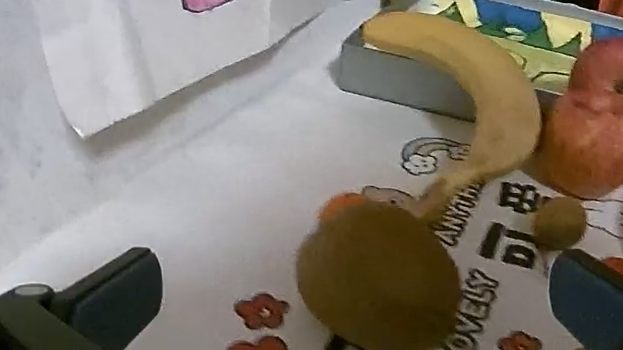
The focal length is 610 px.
I need the width of the small round tan-brown fruit near (375,275).
roughly 2.5 in
i need the depth for the streaky red apple near (620,65)
roughly 14.6 in
For this photo, is the small round tan-brown fruit near (375,275) or the long curved yellow banana near (507,132) closer to the camera?
the small round tan-brown fruit
